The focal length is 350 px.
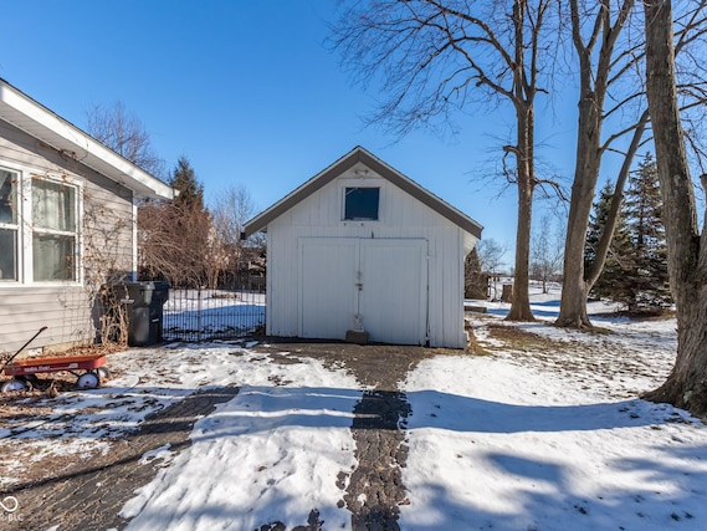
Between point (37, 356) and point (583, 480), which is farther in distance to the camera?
point (37, 356)

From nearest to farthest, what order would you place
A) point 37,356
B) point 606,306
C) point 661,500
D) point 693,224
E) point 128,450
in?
point 661,500, point 128,450, point 693,224, point 37,356, point 606,306

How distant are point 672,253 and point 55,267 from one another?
344 inches

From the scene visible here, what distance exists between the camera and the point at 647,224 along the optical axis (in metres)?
16.1

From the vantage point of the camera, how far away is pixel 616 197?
36.9 ft

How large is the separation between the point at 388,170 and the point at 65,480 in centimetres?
630

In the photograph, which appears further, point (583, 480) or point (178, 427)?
point (178, 427)

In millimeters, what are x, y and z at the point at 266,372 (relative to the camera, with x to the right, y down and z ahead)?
(-1256, 1554, 5141)

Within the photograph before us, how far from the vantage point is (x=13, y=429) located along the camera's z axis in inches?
133

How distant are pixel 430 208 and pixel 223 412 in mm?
5151

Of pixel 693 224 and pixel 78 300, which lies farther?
pixel 78 300

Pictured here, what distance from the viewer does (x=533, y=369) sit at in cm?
580

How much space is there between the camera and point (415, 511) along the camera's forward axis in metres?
2.30

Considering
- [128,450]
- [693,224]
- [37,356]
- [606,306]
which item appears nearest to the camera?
[128,450]

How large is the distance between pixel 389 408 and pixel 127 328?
5333 millimetres

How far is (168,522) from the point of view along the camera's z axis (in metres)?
2.16

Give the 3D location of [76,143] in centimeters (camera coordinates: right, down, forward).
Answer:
(-440, -194, 572)

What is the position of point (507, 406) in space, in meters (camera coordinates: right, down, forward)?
(1.85, 1.67, 4.12)

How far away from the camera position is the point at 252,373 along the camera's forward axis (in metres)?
5.09

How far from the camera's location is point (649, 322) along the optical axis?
13.1 m

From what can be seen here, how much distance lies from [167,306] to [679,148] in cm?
1477

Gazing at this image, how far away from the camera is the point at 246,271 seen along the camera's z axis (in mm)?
25162

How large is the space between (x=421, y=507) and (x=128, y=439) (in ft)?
8.65
